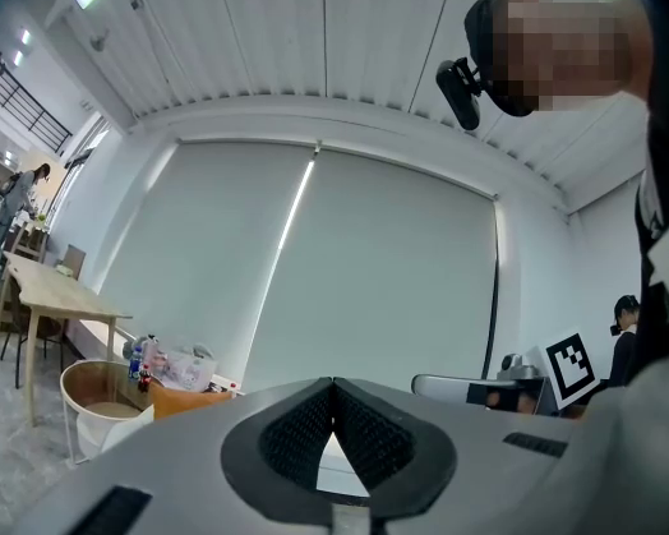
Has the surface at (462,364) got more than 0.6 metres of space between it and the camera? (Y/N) Y
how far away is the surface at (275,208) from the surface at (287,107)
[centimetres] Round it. 96 centimetres
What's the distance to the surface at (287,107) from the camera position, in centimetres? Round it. 143 centimetres
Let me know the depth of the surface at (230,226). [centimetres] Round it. 141 centimetres
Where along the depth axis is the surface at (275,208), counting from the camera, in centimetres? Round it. 145 centimetres
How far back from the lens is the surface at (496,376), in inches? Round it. 41 inches
